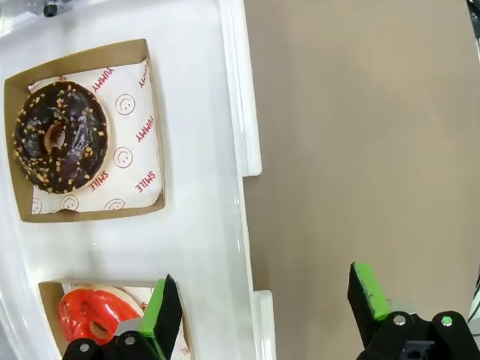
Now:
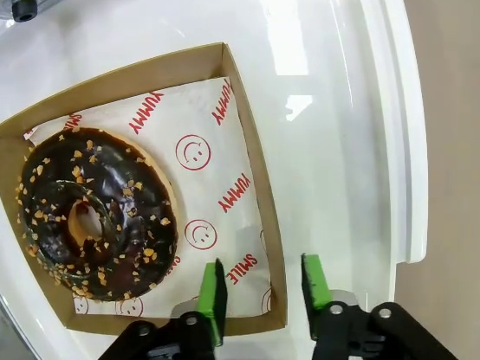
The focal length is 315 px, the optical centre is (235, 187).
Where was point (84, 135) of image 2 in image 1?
[67, 83]
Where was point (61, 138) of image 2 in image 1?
[54, 84]
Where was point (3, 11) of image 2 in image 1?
[36, 9]
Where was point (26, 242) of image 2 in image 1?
[15, 147]
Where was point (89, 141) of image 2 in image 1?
[69, 85]
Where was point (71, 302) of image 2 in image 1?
[30, 206]
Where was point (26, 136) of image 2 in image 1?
[30, 87]
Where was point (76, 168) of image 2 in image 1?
[59, 99]
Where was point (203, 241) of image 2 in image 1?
[124, 161]
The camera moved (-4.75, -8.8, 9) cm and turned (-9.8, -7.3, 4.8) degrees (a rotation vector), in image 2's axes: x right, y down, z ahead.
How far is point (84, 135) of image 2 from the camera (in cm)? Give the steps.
Match in image 1: (67, 83)
Lens distortion: too large to triangulate
Estimated depth ~ 13.3 cm
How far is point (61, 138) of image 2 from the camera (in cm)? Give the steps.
Match in image 1: (54, 84)
Lens distortion: too large to triangulate
Estimated depth ~ 13.3 cm
